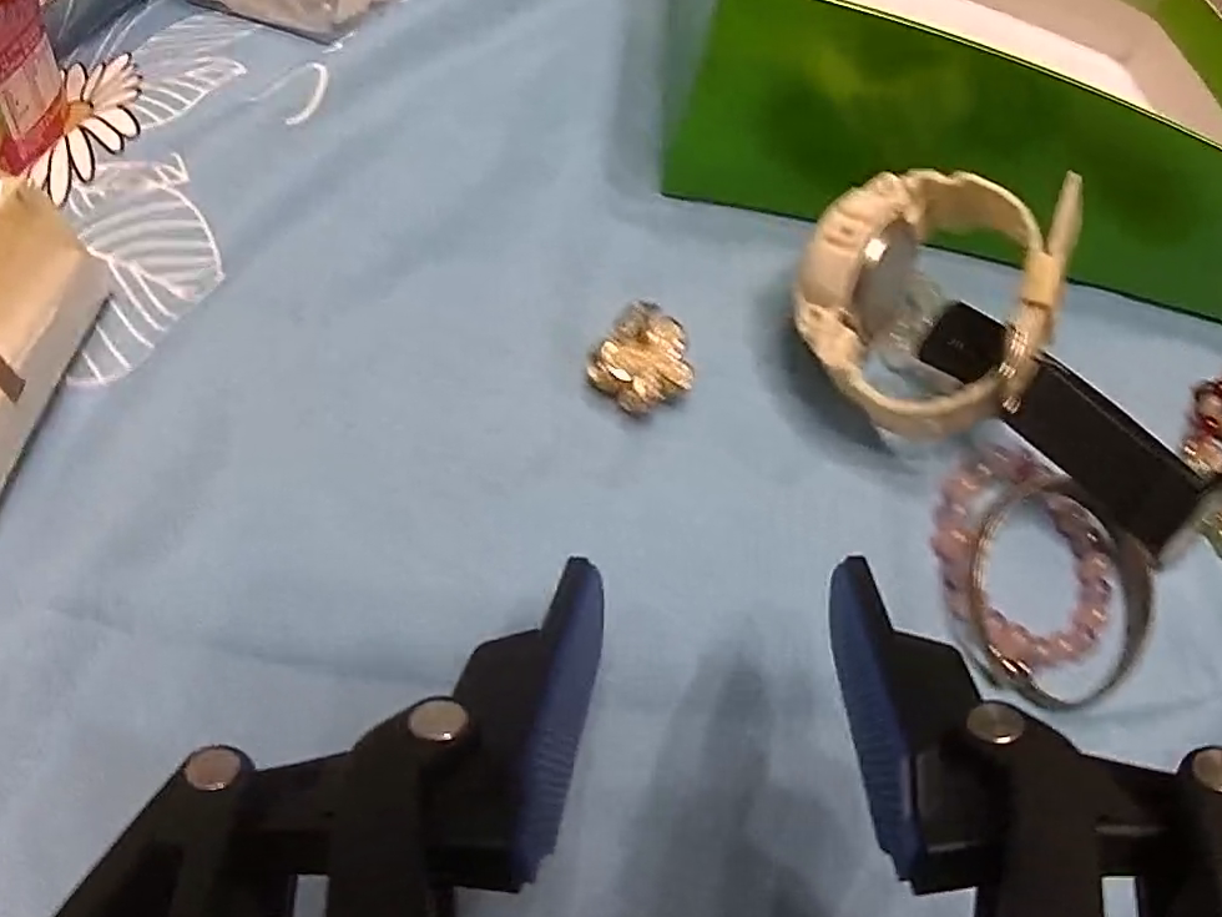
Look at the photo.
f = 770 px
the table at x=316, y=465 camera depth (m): 0.144
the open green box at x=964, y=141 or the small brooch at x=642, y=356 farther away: open green box
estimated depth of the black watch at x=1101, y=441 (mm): 170
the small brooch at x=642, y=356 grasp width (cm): 2.2
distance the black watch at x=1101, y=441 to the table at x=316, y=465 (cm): 17.9
